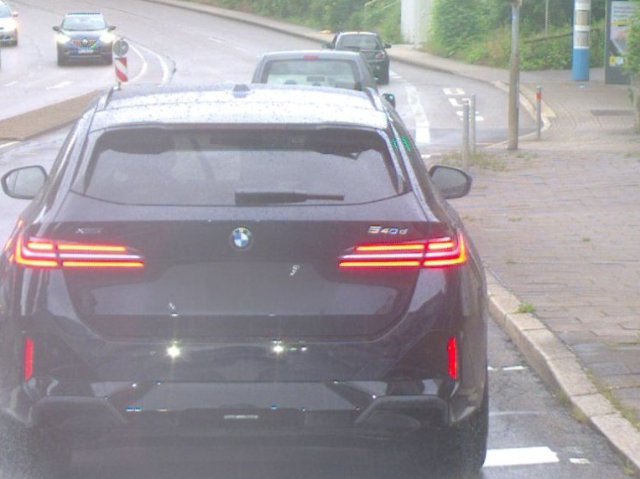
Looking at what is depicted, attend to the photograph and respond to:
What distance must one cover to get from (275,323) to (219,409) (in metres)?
0.35

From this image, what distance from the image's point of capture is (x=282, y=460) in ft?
32.0

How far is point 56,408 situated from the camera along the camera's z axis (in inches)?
383

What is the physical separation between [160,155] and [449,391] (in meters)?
1.27

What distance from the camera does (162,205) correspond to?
981cm

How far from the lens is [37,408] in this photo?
9799 mm

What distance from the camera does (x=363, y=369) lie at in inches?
385

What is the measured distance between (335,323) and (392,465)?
544 mm

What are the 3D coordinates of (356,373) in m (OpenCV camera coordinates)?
(0.12, 0.45, 9.69)

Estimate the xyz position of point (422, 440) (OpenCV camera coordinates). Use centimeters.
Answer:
(35, 68, 974)

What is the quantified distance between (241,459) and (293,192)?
919mm

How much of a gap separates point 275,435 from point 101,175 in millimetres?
1090

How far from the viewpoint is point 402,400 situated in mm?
9770

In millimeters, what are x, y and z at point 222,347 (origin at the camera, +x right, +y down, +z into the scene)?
(-329, 365, 9728)

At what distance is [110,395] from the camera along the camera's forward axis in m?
9.72

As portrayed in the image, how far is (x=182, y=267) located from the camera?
9752mm

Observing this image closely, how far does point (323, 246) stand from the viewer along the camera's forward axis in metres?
9.74

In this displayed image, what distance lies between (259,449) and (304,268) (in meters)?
0.62
